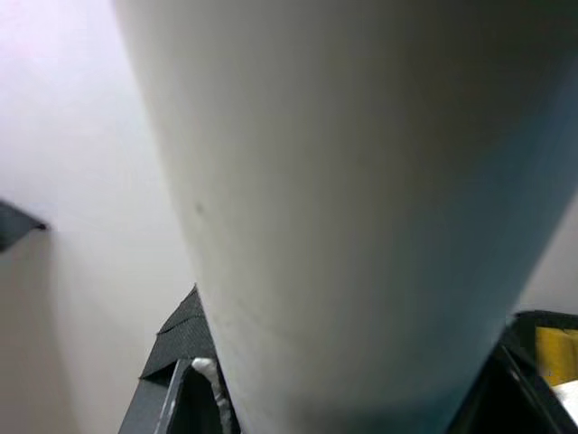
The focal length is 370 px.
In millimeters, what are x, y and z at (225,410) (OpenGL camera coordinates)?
(-12, -36, -67)

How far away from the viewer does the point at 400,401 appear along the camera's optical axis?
0.060 m

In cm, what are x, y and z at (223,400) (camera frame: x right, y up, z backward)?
(-1.2, -3.4, -6.7)

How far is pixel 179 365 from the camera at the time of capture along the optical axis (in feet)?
0.212

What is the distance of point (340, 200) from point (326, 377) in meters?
0.030

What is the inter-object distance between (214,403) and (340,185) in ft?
0.159

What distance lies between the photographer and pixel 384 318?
5.0 centimetres

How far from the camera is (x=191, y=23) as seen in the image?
0.040 meters

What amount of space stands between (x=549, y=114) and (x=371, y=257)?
27 mm

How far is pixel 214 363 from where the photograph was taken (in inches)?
2.58

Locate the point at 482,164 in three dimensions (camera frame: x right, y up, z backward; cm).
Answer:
(2.3, 0.6, -4.3)

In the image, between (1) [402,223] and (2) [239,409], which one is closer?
(1) [402,223]

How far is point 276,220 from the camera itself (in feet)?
0.151

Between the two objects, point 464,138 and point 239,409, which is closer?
point 464,138

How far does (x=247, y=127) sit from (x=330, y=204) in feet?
0.043

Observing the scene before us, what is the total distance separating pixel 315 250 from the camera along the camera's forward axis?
4.6 cm

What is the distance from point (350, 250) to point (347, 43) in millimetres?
24

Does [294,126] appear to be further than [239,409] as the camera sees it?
No

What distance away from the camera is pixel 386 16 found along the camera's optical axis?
0.122 feet

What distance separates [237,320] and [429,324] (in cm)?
2.9

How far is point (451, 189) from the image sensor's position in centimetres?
4.4
